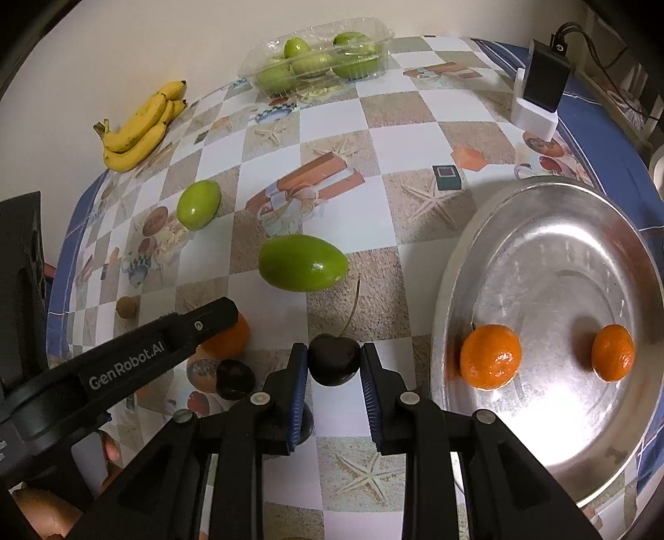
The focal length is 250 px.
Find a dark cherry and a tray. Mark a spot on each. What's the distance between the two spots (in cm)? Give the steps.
Dark cherry: pixel (333, 357), depth ≈ 11.8 cm
Tray: pixel (540, 265), depth ≈ 13.4 cm
Gap in the image plane ≈ 15.4 cm
Depth gap = 13.4 − 11.8 = 1.6 cm
Distance = √(gap in the image plane² + depth gap²) = √(15.4² + 1.6²) = 15.5 cm
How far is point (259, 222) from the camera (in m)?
0.203
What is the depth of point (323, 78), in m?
0.234
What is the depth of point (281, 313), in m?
0.176
